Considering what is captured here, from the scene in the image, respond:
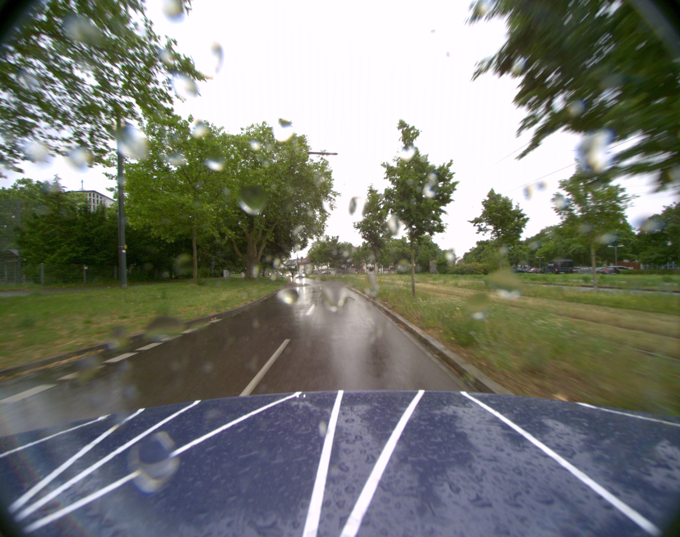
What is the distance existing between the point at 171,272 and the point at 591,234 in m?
37.1

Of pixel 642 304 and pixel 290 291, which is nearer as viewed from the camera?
pixel 642 304

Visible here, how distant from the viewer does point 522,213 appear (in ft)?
56.5

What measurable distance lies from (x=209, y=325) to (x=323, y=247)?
34206 millimetres

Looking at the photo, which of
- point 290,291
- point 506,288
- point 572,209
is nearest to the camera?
point 572,209

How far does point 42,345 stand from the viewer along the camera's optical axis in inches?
204

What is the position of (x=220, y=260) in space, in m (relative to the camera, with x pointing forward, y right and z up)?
(43.57, -22.11, 1.99)

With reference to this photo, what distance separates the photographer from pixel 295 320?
328 inches

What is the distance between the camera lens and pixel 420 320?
6356mm

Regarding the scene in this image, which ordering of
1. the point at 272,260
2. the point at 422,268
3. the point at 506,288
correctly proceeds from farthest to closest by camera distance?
1. the point at 422,268
2. the point at 272,260
3. the point at 506,288

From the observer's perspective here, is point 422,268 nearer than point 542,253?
Yes

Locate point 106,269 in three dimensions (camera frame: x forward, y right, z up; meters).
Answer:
(18.94, -18.63, 0.14)

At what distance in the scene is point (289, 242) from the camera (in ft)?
115

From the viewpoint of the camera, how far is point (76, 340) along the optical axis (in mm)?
5733

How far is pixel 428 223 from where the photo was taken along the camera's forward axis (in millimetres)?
8428

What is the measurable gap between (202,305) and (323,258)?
100 ft

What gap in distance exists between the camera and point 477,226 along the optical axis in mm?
17953

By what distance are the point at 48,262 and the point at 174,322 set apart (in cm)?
1509

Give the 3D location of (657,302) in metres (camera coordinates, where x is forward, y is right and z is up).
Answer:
(8.80, 11.64, -1.16)

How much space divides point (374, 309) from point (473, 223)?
1301 centimetres

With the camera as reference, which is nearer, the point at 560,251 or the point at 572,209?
the point at 572,209

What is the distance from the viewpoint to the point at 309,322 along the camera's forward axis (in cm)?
795

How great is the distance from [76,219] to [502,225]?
3053 cm
